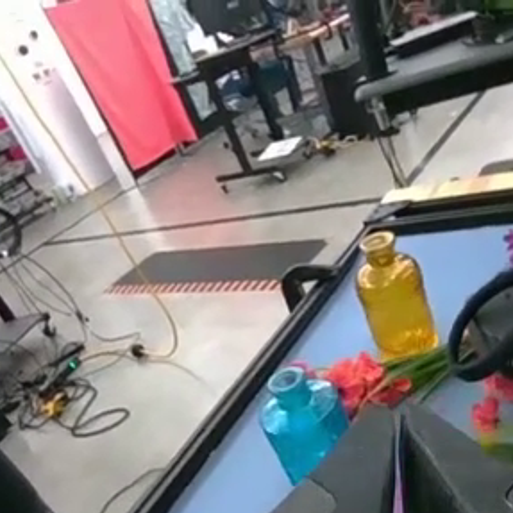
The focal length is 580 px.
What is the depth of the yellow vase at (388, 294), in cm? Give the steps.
Physical size ≈ 5.8 cm
Edges: (361, 302), (422, 286)
Apparent size = √((422 - 361)² + (302 - 286)²) = 63 px
Depth = focal length · physical size / apparent size = 580 · 5.8 / 63 = 53.4 cm
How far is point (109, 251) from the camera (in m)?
4.340
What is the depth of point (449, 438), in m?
0.089
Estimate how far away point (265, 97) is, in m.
4.564
